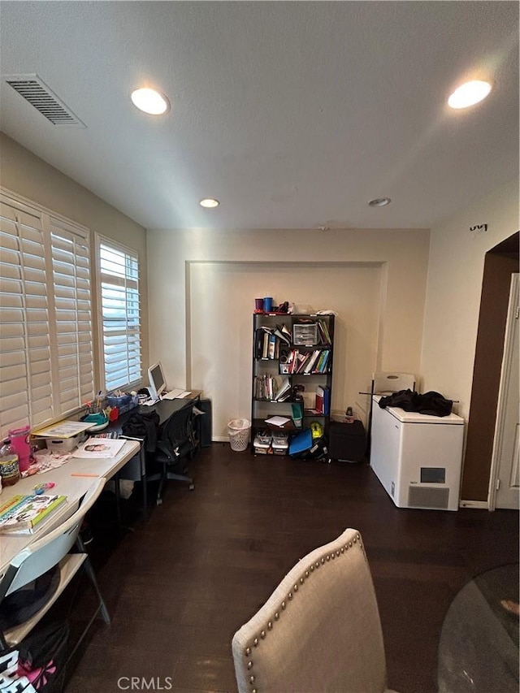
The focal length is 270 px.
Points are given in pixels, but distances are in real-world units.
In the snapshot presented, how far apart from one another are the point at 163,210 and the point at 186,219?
30 centimetres

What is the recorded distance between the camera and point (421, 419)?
230 centimetres

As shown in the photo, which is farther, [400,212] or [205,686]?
[400,212]

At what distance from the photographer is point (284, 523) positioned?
2139 mm

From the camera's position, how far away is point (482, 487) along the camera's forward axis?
236cm

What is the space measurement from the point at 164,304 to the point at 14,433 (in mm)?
2102

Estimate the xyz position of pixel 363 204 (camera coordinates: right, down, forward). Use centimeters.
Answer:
(95, -131, 248)

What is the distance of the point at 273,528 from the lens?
2.08 m

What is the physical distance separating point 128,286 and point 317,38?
261 centimetres

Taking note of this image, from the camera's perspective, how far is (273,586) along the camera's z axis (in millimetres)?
1604

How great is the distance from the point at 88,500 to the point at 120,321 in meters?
1.98

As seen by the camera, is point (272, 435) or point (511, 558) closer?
point (511, 558)

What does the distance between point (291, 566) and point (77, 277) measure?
8.70ft

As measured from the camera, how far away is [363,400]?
344 centimetres

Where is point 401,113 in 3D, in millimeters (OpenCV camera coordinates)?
(729, -1200, 1386)

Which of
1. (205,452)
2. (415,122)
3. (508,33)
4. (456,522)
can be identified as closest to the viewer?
(508,33)

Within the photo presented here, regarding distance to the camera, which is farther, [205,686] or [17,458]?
[17,458]

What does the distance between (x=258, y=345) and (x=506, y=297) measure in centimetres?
231

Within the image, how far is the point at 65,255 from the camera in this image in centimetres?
207

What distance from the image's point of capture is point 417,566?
1.77 metres

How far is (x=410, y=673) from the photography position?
1231 mm

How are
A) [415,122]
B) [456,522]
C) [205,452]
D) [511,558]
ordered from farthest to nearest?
[205,452] > [456,522] > [511,558] > [415,122]

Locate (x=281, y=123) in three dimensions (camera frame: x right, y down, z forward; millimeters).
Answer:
(118, -1216, 1472)
